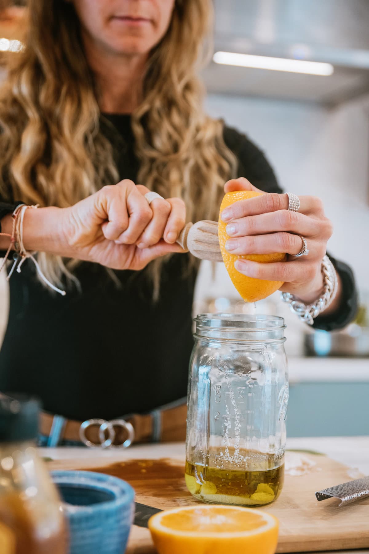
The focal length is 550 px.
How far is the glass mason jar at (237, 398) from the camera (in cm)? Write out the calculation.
Edge pixels: (243, 314), (233, 505)
Actual size ≈ 23.7 cm
Size in pixels = √((243 − 233)² + (505 − 314)²) = 191 px
Depth = focal length × actual size ÷ size in pixels = 550 × 23.7 ÷ 191 = 68.2 cm
